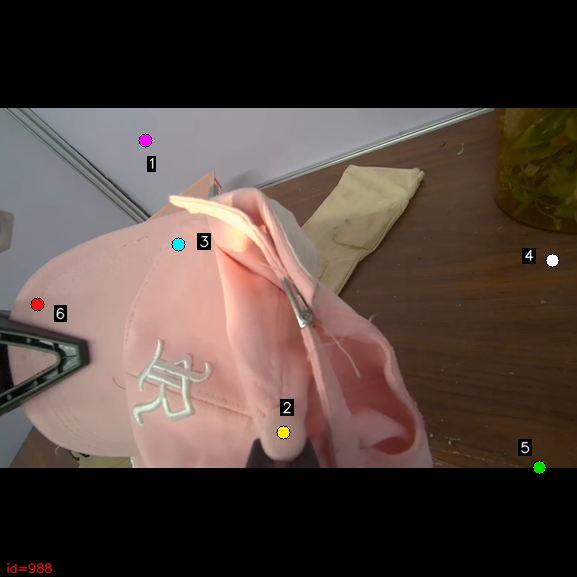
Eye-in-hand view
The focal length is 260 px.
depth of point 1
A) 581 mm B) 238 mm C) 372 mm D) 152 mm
A
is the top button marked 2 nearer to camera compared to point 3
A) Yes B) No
A
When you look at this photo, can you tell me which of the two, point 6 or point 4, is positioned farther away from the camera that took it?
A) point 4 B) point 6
A
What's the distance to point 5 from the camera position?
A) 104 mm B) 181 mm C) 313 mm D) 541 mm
B
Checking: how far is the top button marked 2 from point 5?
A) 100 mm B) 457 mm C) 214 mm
C
